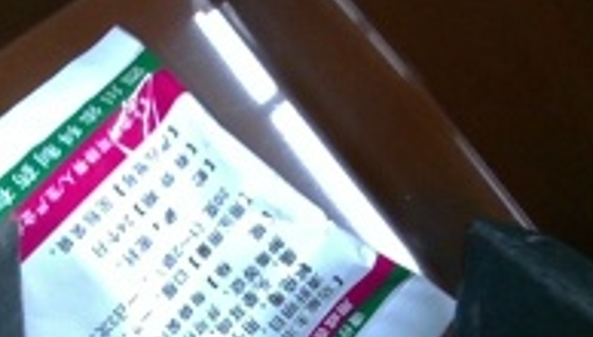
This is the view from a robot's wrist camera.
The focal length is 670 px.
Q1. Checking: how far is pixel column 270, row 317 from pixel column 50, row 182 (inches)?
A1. 1.7

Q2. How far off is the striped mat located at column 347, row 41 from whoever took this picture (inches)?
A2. not in this picture

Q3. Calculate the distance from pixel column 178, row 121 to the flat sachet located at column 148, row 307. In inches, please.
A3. 1.3

